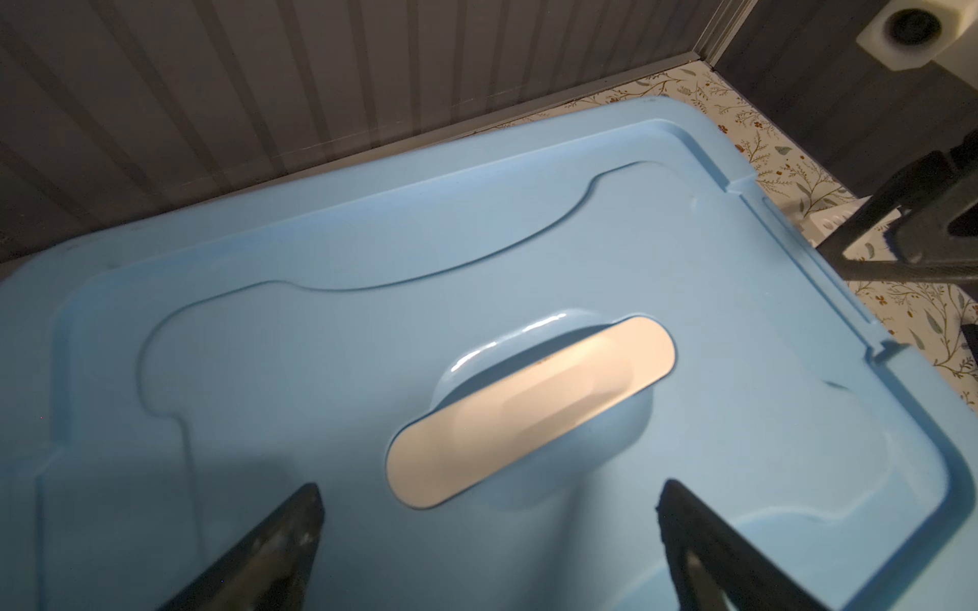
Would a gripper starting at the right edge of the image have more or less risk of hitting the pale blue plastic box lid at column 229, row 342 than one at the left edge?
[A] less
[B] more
A

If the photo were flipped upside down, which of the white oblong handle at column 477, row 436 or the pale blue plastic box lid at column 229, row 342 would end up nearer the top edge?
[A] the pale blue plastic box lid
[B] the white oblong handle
B

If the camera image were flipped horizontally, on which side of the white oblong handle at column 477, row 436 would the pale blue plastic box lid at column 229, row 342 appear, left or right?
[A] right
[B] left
A

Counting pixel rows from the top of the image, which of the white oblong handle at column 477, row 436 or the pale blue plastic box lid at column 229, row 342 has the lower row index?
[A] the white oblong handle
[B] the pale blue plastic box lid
B

